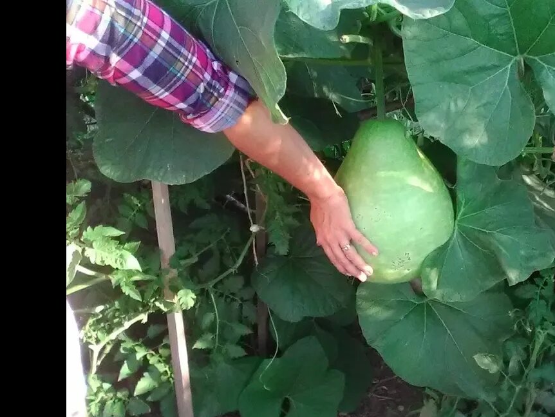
> Let me know the depth of the large green gourd located at column 395, row 200. Roughly is fine. Spell it out.
one hundred thirty-six centimetres
> Could you tell me the width of the small green leaf located at column 302, row 281? Roughly is fine. Spell it out.
twenty-two centimetres
> Actual length of the large green gourd located at column 395, row 200, please. Roughly is fine. Spell it out.
twenty-eight centimetres
